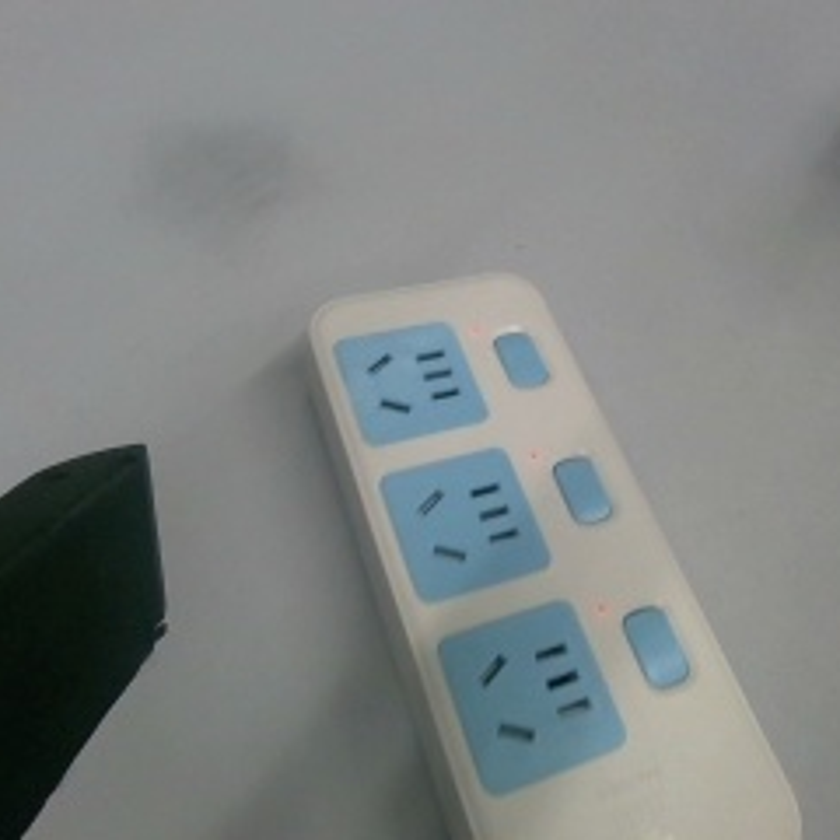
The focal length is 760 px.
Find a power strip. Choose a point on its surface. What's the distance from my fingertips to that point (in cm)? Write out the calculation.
Where the fingertips would meet: at (523, 470), depth ≈ 11.4 cm
Power strip: at (589, 729), depth ≈ 16.5 cm
Forward = object depth − fingertip depth = 16.5 − 11.4 = 5.1 cm
Right of the fingertips ≈ 1.9 cm
Down from the fingertips ≈ 6.0 cm
Distance = √(forward² + right² + down²) = √(5.1² + 1.9² + 6.0²) = 8.1 cm
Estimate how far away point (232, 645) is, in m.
0.191
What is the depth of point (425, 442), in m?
0.195
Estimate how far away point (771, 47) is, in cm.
37.5
